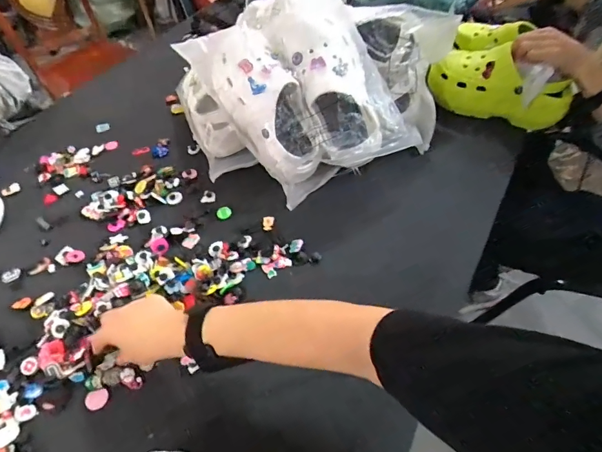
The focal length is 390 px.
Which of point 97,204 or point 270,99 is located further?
point 97,204

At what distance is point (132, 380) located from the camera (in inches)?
19.67

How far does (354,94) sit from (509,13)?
662 mm

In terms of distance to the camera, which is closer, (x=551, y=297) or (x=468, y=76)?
(x=468, y=76)

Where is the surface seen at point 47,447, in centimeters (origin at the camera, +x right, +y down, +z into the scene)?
(-29.8, 26.0, 46.0)

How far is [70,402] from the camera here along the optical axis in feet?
1.606

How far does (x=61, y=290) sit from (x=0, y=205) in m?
0.245

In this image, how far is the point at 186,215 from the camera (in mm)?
672

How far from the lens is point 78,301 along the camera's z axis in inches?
22.32

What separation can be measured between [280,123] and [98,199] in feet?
1.195

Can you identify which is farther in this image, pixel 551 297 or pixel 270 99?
pixel 551 297

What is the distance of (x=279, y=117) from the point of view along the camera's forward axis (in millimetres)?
613

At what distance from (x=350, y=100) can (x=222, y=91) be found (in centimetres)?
21.8

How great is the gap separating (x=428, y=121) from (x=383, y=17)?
19.5 centimetres

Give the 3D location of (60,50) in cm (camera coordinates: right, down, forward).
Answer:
(-108.1, -79.1, 176.0)

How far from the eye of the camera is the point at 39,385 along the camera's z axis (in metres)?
0.503

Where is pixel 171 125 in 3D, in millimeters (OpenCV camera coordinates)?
(-288, -223, 868)

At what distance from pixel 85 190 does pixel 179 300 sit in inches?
13.08

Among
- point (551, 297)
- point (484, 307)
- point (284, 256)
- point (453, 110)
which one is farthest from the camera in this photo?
point (484, 307)

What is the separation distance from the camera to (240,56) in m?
0.629

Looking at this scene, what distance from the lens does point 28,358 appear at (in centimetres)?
52.5

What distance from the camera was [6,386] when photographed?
50.7cm

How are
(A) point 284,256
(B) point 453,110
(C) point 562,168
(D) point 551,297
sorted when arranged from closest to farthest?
1. (A) point 284,256
2. (B) point 453,110
3. (C) point 562,168
4. (D) point 551,297
